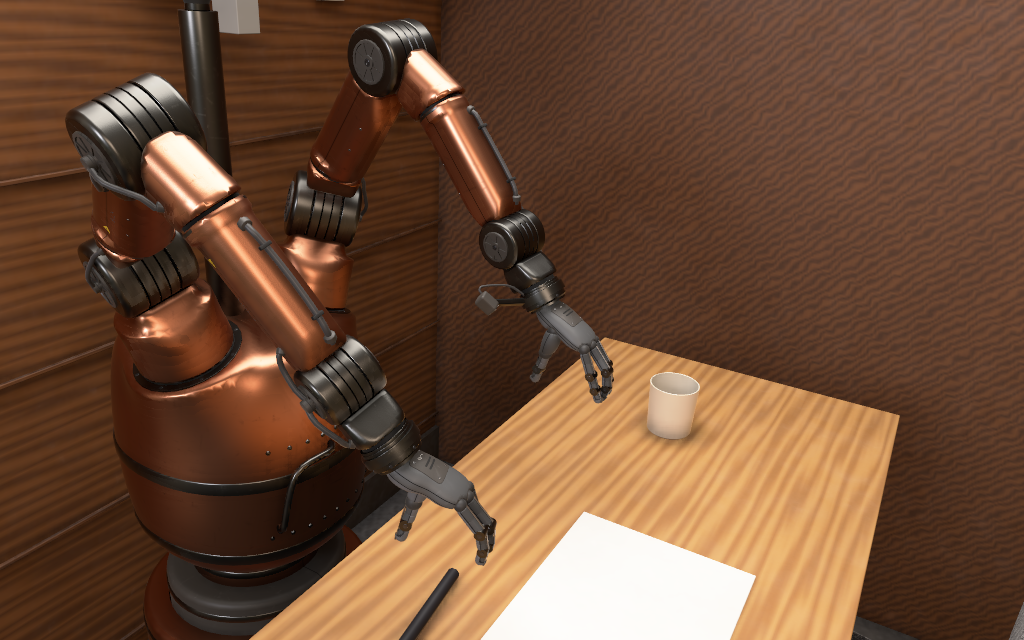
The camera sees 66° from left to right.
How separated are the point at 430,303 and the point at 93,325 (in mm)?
1121

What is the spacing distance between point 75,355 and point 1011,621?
2.159 meters

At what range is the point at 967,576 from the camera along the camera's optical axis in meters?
1.914

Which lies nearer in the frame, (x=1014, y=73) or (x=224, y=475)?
(x=224, y=475)

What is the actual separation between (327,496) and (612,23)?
1.322 meters

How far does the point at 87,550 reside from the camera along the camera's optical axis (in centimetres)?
154.2

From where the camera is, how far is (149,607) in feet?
4.394

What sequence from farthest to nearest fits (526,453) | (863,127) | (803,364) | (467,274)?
(467,274) → (803,364) → (863,127) → (526,453)

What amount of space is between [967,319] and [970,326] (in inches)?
0.68

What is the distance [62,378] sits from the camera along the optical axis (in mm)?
1409

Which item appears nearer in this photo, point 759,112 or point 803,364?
point 759,112

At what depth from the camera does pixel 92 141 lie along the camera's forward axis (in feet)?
2.288

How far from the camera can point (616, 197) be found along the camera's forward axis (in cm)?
205.1

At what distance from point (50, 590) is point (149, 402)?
685 millimetres

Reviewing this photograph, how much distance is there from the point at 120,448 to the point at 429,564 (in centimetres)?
53.3

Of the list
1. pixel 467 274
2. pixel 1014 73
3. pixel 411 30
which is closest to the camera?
pixel 411 30

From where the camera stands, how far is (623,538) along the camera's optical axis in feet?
3.574

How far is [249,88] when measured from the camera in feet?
5.323

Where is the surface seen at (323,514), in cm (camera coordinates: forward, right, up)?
(123.7, -29.7, -30.7)

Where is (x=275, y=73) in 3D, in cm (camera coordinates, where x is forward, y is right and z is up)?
(167.4, -50.5, 52.6)

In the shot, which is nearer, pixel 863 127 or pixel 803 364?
pixel 863 127

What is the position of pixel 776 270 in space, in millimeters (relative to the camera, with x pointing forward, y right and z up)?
(1905, 643, 120)

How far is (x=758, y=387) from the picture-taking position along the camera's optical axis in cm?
154.1
